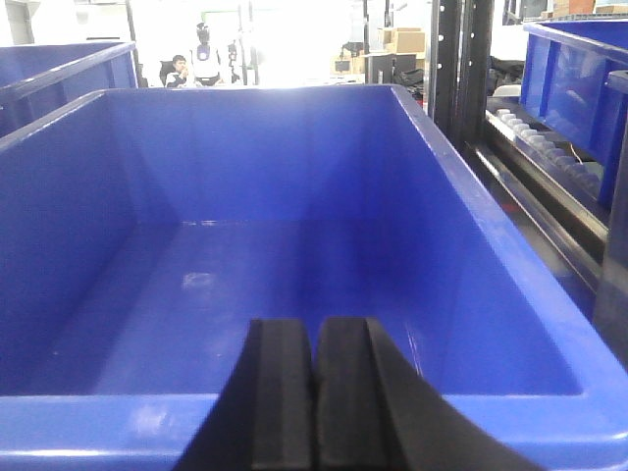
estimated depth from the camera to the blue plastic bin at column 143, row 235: 59.2 cm
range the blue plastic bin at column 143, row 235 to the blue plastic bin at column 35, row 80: 25.8 cm
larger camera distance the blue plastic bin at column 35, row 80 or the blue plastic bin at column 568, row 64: the blue plastic bin at column 568, row 64
